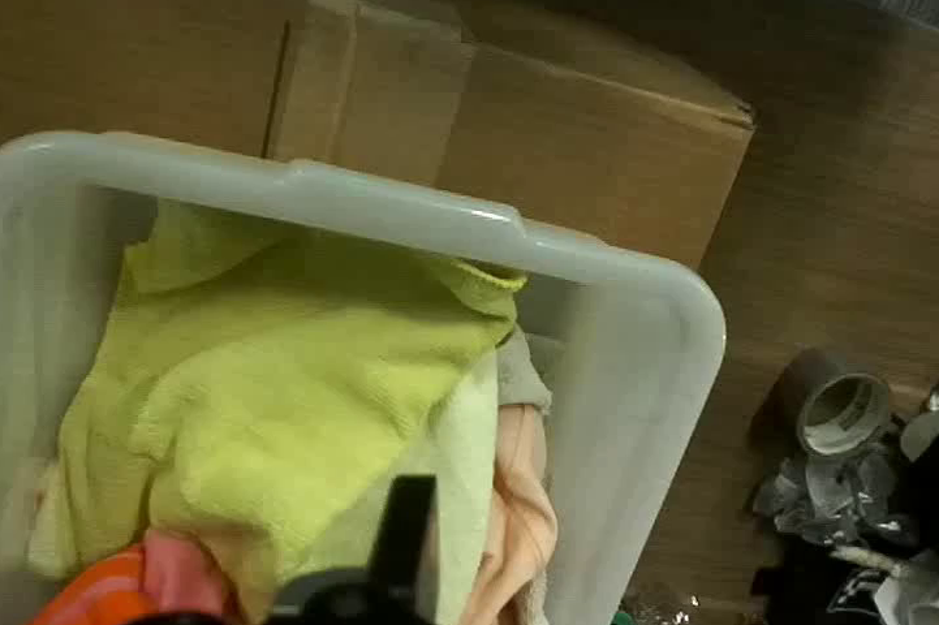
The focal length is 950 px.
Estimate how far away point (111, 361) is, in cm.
40.9
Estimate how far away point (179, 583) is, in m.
0.393
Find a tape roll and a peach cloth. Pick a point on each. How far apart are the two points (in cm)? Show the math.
Tape roll: pixel (834, 397), depth ≈ 84.0 cm
Peach cloth: pixel (509, 564), depth ≈ 40.7 cm
Gap in the image plane ≈ 28.9 cm
Depth gap = 84.0 − 40.7 = 43.3 cm
Distance = √(gap in the image plane² + depth gap²) = √(28.9² + 43.3²) = 52.1 cm
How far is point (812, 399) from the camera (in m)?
0.793
